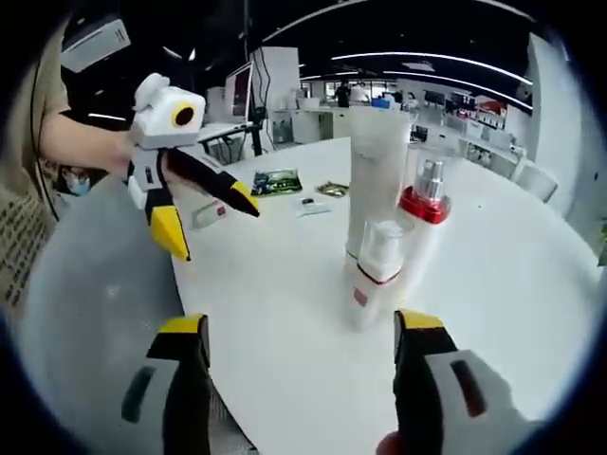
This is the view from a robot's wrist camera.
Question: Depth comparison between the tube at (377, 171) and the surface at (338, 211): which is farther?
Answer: The surface at (338, 211) sits farther back.

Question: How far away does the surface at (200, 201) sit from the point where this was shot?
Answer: Around 44.2 centimetres.

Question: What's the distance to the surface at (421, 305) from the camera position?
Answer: I'd estimate 18.8 centimetres.

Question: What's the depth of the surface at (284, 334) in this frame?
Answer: It's about 18.1 centimetres away.

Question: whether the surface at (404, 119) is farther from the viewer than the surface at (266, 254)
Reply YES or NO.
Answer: NO

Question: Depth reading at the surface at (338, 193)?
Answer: 41.9 centimetres or so.

